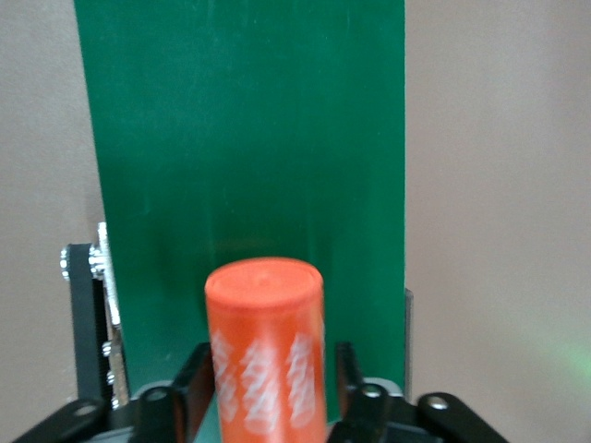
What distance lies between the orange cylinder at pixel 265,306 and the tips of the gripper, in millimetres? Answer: 56 mm
